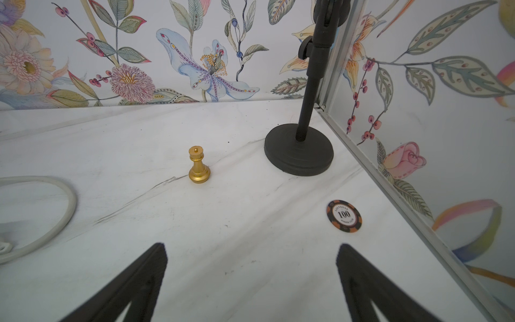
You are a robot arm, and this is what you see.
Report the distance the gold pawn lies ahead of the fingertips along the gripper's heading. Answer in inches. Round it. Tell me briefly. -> Looks like 6 in.
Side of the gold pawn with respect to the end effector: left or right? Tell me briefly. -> Left, I think.
